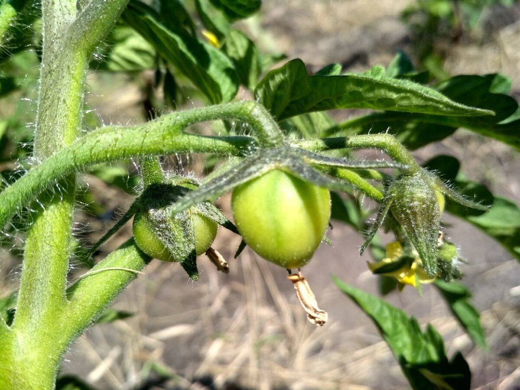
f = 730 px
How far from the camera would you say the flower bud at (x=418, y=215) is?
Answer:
~14.8 cm
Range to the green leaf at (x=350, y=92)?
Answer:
~14.3 cm
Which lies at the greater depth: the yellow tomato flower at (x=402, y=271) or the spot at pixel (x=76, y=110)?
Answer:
The yellow tomato flower at (x=402, y=271)
